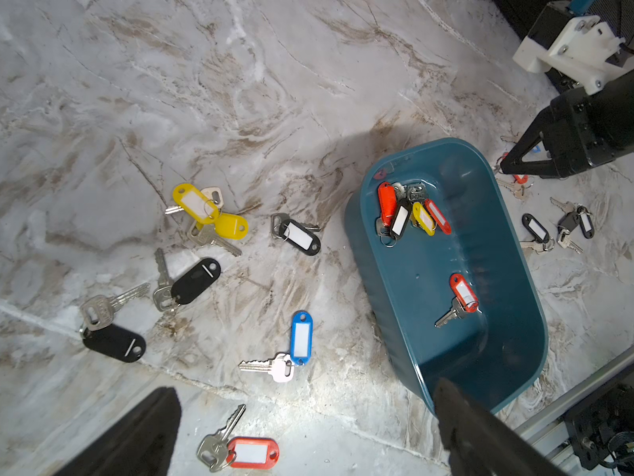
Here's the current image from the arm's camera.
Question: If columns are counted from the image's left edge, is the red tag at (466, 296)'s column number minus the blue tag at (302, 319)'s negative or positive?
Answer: Positive

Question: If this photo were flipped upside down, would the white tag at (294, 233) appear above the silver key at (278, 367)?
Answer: No

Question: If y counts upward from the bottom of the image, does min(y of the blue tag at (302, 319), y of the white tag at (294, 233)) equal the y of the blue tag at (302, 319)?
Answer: Yes

